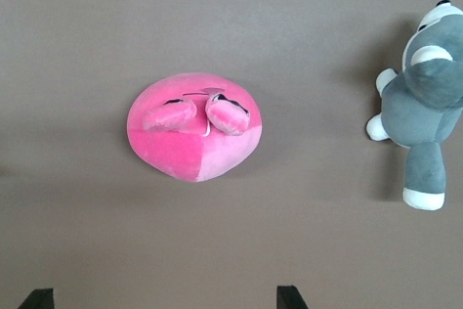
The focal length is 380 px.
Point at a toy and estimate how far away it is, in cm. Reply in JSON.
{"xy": [452, 57], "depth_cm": 43.6}
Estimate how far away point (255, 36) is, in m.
0.58
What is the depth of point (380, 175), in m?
0.62
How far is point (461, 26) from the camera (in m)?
0.44
